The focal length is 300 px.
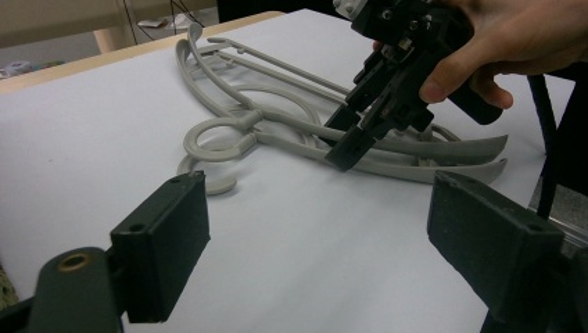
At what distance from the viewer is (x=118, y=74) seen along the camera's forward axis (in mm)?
397

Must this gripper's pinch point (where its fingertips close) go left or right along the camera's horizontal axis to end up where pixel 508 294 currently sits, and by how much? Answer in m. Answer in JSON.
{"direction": "right", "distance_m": 0.040}

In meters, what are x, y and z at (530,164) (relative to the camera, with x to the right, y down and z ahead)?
(0.244, -0.002, 0.308)

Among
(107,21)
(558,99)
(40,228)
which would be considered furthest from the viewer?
(107,21)

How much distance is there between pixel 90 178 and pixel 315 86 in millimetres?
264

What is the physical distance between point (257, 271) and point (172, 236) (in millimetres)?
137

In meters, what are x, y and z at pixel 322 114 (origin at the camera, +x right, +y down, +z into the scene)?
(0.033, -0.061, 0.351)

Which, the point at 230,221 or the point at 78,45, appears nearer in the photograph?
the point at 230,221

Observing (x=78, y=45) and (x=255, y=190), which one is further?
(x=78, y=45)

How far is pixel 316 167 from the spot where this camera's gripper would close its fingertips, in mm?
171

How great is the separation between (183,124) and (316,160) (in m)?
0.15

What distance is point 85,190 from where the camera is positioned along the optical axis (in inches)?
9.55

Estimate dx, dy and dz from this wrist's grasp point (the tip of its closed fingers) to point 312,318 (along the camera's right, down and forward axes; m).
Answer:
(0.002, 0.084, 0.067)

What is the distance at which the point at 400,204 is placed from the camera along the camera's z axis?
0.836 feet

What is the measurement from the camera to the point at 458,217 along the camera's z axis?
0.283ft

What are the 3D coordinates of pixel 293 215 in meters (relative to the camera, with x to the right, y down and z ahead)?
(-0.001, 0.039, 0.238)

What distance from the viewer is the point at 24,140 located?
0.29 m

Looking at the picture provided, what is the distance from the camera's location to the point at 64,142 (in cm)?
28.8

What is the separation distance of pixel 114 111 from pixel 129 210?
15.5 cm

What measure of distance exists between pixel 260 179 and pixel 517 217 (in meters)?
0.21

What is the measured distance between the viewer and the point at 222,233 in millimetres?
221

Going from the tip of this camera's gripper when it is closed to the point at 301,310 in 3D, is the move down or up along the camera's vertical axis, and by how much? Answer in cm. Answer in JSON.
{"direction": "down", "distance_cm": 8.0}

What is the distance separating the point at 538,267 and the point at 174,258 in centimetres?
8.4

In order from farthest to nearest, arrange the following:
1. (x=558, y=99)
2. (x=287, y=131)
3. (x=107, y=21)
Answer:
(x=107, y=21) → (x=558, y=99) → (x=287, y=131)

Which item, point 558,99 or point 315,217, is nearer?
point 315,217

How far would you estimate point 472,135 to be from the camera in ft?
1.11

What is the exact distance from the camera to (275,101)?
1.209 ft
